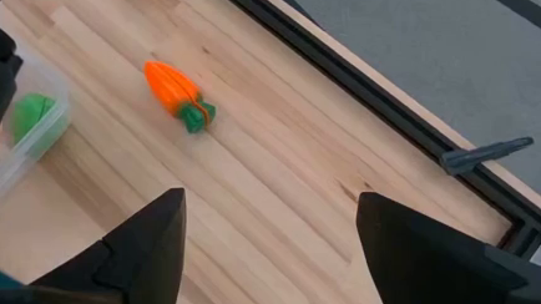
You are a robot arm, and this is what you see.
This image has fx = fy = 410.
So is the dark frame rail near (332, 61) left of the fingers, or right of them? From what I can see, right.
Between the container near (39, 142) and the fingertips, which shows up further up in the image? The container near (39, 142) is further up in the image.
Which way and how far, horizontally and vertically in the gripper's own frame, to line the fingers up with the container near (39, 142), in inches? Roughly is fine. Go 7in left and 3in down.
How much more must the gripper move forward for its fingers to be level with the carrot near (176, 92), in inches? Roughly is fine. Estimated 12in.
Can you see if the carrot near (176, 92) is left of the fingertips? yes
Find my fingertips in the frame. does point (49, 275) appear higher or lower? Point (49, 275) is lower in the frame.
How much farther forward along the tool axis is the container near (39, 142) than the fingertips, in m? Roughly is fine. The container near (39, 142) is 0.25m ahead.
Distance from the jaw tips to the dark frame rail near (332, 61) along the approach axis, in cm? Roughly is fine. Looks like 34cm.
